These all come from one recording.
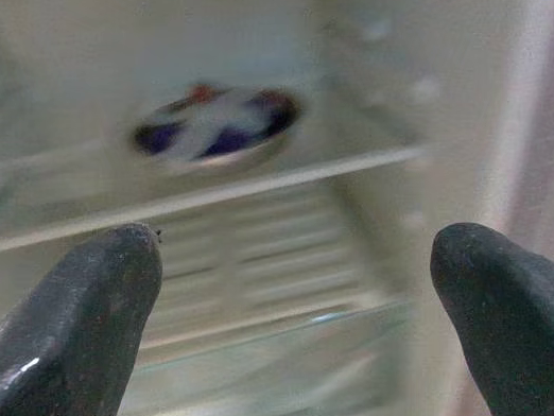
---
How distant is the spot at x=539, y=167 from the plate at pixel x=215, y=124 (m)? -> 0.261 metres
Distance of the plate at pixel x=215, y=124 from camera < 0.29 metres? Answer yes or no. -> no
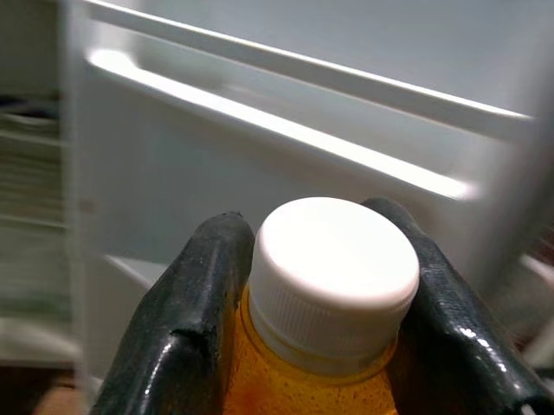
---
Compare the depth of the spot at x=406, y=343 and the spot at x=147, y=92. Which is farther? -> the spot at x=147, y=92
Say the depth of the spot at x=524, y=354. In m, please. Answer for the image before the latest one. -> 0.067 metres
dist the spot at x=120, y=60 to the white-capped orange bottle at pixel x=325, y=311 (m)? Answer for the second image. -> 0.331 metres
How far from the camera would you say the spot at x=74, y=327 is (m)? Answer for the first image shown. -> 0.061 metres
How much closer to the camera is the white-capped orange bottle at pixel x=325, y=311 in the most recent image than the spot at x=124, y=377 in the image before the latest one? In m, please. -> 0.028 metres
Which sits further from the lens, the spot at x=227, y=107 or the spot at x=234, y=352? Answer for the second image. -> the spot at x=227, y=107
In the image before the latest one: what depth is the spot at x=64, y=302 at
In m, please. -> 0.064 metres
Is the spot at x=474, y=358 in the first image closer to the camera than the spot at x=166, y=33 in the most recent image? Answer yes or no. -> yes
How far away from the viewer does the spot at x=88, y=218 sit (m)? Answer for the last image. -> 0.385 metres
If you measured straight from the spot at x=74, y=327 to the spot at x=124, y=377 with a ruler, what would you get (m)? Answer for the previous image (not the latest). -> 0.027 metres
